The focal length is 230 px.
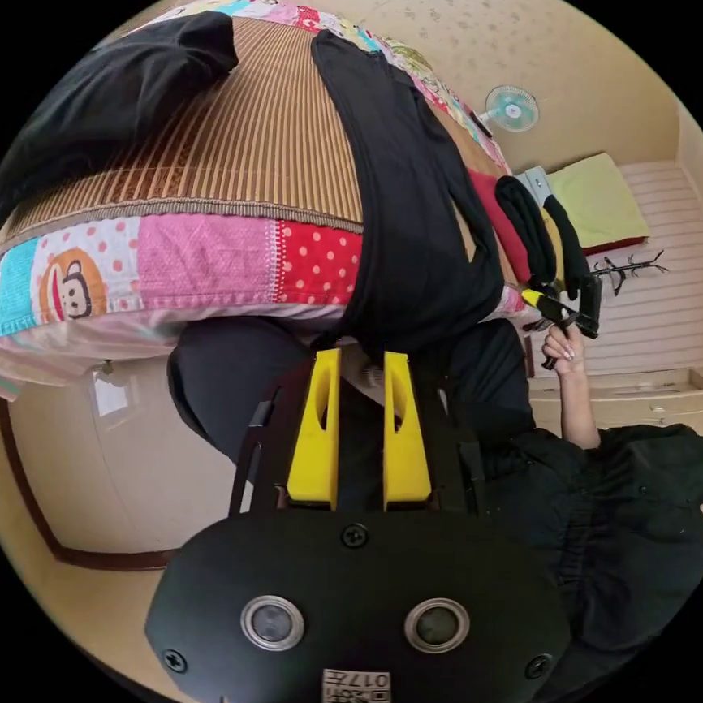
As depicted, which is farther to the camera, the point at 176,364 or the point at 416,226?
the point at 416,226

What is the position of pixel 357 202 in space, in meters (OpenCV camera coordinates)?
(0.006, -0.192, 0.260)

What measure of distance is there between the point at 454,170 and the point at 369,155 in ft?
0.928

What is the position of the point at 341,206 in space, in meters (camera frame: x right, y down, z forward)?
(-0.014, -0.175, 0.246)

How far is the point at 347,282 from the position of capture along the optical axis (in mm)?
274

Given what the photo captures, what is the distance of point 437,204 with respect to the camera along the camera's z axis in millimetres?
346

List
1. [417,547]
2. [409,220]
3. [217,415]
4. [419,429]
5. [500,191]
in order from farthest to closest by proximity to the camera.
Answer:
[500,191]
[409,220]
[217,415]
[419,429]
[417,547]

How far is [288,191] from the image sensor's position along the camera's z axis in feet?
0.697

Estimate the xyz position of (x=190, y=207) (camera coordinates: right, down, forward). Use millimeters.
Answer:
(-152, -134, 159)

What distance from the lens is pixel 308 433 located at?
0.257 feet

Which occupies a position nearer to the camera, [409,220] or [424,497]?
[424,497]

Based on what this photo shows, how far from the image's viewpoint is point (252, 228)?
19.6 cm

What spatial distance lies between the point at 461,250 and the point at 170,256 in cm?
43.7

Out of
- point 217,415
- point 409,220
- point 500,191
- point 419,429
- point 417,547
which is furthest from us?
point 500,191

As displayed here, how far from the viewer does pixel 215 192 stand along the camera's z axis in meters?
0.172

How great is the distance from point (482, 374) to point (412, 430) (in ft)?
2.042

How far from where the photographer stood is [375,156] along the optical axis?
0.284 m

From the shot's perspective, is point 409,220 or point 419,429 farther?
point 409,220

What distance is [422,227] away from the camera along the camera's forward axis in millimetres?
319

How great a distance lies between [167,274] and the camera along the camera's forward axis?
161mm

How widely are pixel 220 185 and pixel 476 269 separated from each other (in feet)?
1.537

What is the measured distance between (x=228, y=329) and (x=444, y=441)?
242 millimetres

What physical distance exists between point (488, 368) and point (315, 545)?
68.1 centimetres
